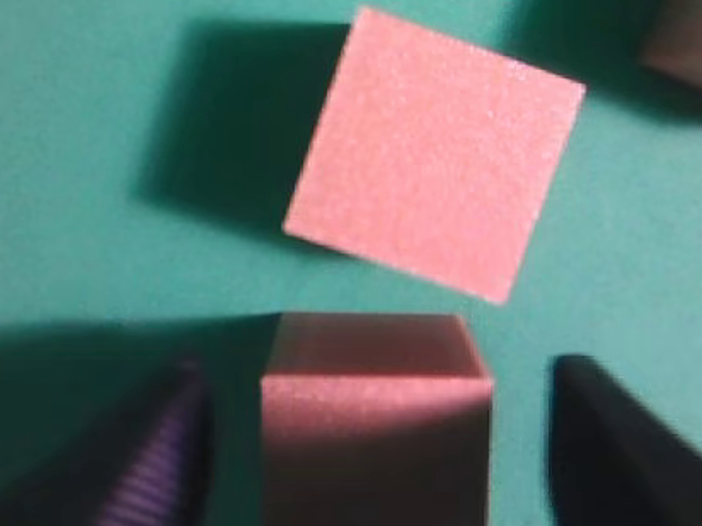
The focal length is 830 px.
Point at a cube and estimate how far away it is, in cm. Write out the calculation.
Pixel: (375, 400)
Edge pixels: (263, 453), (488, 453)
Span in pixels = 488 - 263 = 225 px
Actual span ≈ 2.9 cm
Distance = focal length × actual span / span in pixels = 830 × 2.9 / 225 = 10.7 cm
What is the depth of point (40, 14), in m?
0.131
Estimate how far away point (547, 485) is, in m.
0.116
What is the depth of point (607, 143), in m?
0.136
